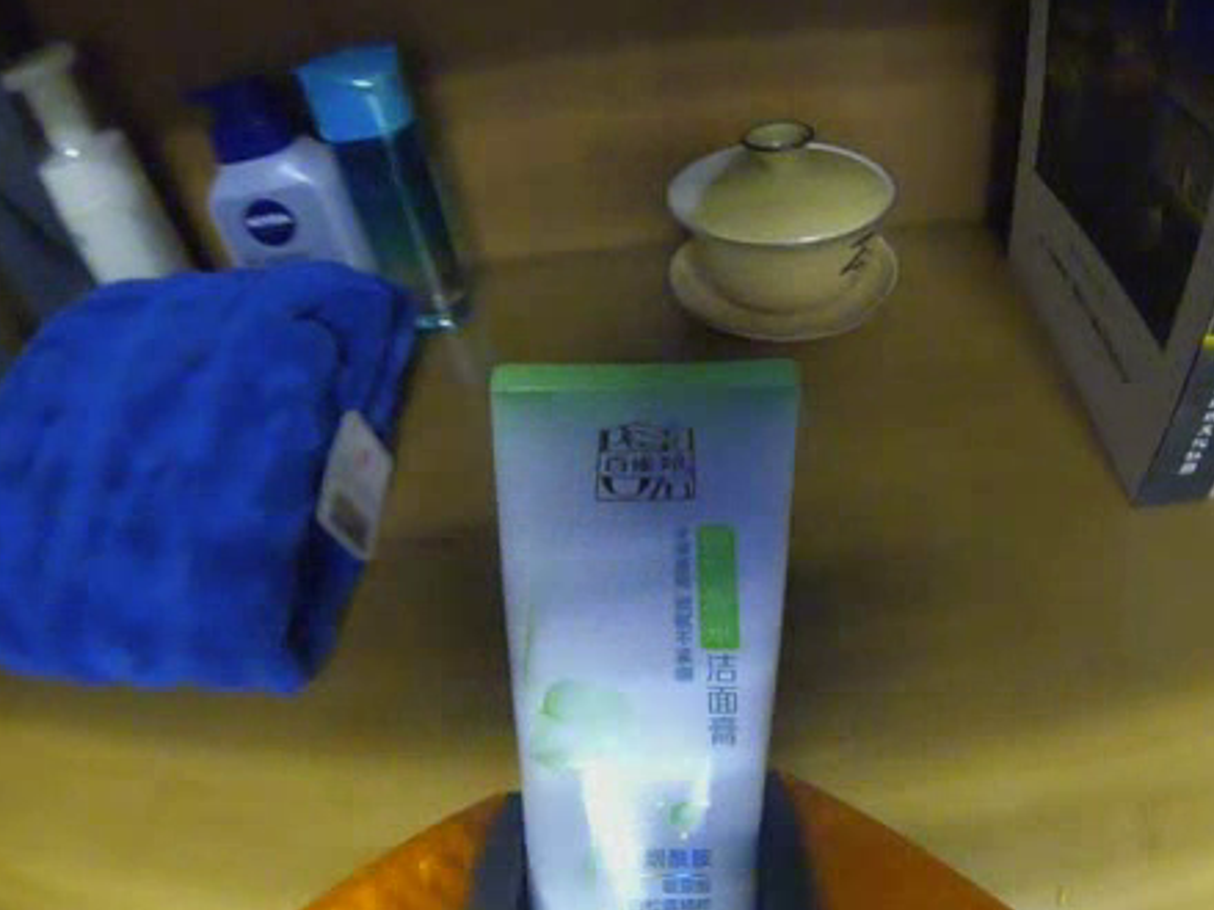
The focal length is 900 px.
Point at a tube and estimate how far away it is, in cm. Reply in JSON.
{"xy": [649, 745], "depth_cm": 11.8}
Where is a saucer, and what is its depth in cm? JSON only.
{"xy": [784, 326], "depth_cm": 40.6}
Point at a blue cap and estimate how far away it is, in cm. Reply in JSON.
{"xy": [354, 84], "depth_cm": 34.6}
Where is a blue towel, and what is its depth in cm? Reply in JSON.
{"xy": [133, 561], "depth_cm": 26.4}
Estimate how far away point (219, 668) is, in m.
0.240
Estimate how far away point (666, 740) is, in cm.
11.8
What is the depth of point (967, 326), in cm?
39.5
